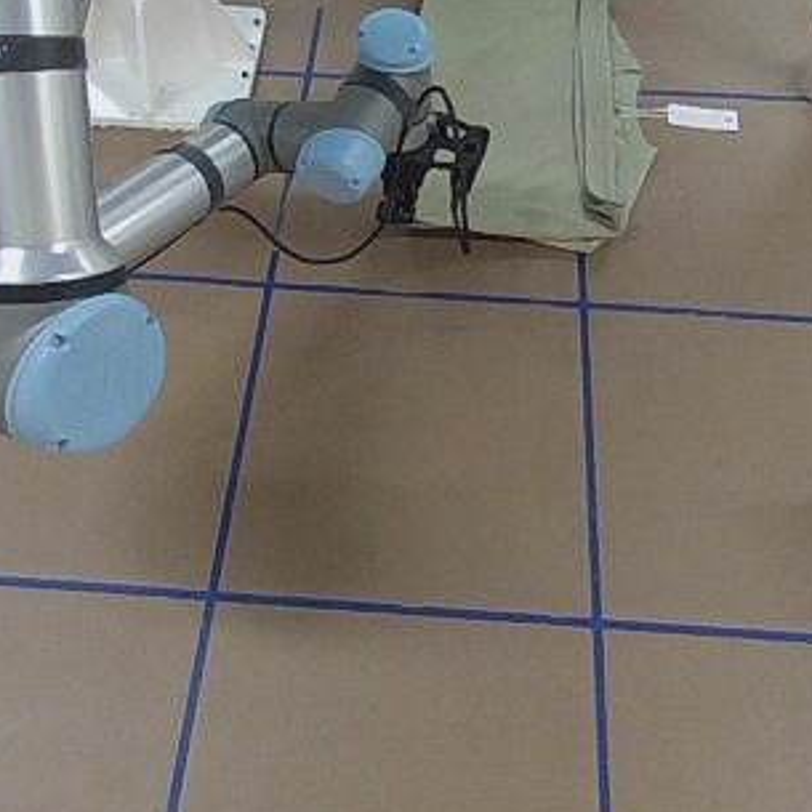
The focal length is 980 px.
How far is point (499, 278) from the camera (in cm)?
125.8
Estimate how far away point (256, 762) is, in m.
0.93
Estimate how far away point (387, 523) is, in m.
1.06
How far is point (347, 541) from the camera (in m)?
1.06
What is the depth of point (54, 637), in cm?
99.2
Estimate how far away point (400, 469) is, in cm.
110.0
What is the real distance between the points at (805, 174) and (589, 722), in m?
0.81
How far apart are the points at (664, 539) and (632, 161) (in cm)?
55.1
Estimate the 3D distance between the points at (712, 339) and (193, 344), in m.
0.64
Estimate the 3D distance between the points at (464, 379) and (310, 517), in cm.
24.8
